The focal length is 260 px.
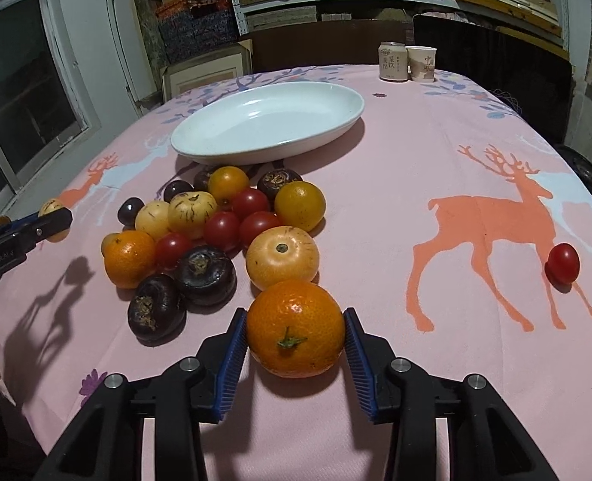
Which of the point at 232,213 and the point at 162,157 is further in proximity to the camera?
the point at 162,157

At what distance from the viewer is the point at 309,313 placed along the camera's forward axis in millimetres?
100

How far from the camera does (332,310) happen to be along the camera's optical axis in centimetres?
10.5

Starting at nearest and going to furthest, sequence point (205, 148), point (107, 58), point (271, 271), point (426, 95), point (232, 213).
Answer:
point (271, 271) → point (232, 213) → point (205, 148) → point (426, 95) → point (107, 58)

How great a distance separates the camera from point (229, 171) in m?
0.214

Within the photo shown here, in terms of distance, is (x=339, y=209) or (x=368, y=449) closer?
(x=368, y=449)

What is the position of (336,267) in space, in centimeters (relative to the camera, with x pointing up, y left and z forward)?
(-1.8, -2.7, 17.2)

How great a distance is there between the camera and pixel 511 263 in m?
0.146

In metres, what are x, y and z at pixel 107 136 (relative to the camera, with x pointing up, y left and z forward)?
(0.606, 1.084, 1.149)

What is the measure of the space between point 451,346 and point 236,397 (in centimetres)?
12.1

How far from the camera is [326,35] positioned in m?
1.062

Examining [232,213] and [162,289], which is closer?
[162,289]

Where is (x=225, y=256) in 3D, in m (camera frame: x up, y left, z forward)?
(-0.010, 0.046, 0.169)

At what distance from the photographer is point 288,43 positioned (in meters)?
1.131

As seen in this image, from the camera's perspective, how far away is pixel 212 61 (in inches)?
48.33

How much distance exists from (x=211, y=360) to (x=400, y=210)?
17.7 centimetres

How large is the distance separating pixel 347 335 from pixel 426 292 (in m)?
0.072

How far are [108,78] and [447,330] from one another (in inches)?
69.91

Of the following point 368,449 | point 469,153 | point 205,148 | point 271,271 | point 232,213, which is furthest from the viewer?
point 205,148

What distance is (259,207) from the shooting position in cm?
19.6

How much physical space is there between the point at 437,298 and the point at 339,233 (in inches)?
3.31

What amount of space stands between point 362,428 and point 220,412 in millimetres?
78

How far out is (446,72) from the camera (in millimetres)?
515
